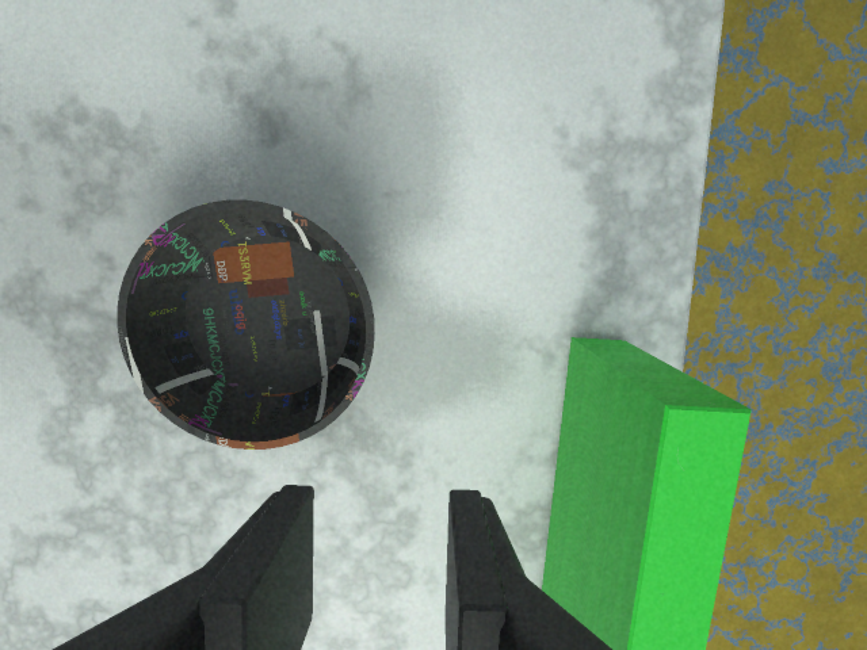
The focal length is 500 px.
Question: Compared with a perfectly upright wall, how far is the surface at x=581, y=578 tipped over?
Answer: about 0°

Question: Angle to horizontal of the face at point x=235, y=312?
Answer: about 0°

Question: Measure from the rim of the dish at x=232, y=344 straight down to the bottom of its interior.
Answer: about 23 millimetres

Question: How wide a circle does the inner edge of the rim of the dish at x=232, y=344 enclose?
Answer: about 79 millimetres

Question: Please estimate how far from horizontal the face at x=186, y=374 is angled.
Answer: about 63°

